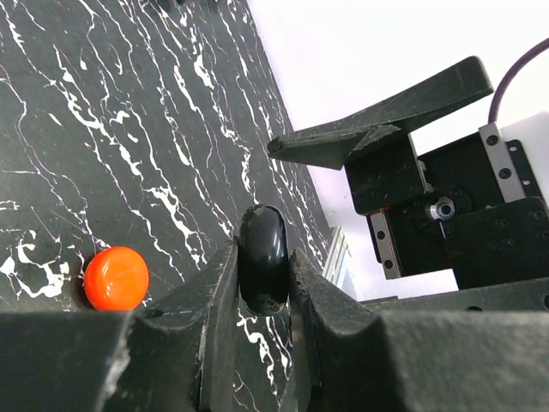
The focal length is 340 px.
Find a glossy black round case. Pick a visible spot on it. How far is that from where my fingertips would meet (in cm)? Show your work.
Where the fingertips would meet: at (264, 251), depth ≈ 14.9 cm
Glossy black round case: at (263, 267), depth ≈ 12.9 cm
Forward = object depth - fingertip depth = 12.9 - 14.9 = -2.0 cm
Right of the fingertips ≈ 0.0 cm
Down from the fingertips ≈ 0.4 cm
Total distance = sqrt(forward^2 + right^2 + down^2) = sqrt((-2.0)^2 + 0.0^2 + 0.4^2) = 2.0 cm
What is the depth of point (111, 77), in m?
0.294
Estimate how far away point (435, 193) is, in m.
0.211
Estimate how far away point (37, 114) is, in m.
0.232
